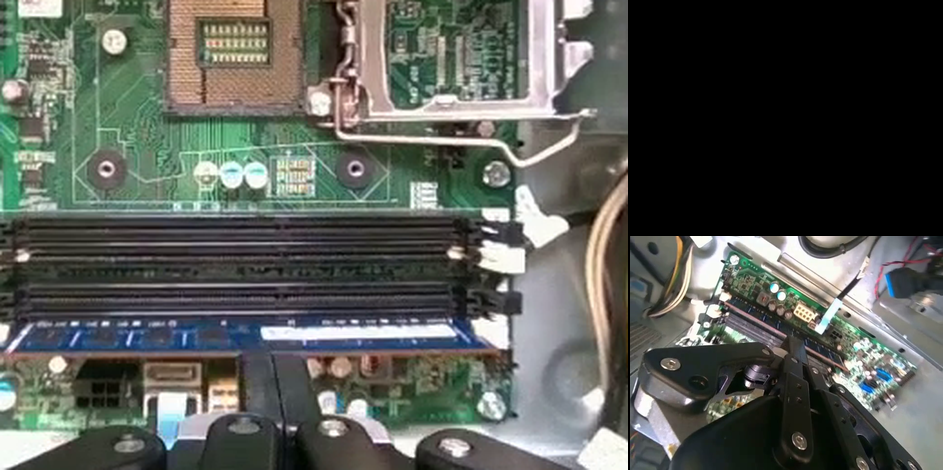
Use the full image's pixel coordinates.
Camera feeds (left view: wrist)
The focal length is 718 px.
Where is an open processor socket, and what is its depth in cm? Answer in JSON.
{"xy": [230, 37], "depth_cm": 21.3}
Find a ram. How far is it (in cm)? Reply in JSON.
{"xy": [185, 337], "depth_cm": 20.2}
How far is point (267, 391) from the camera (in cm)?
14.2
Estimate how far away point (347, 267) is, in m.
0.214
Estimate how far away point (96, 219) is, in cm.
21.0
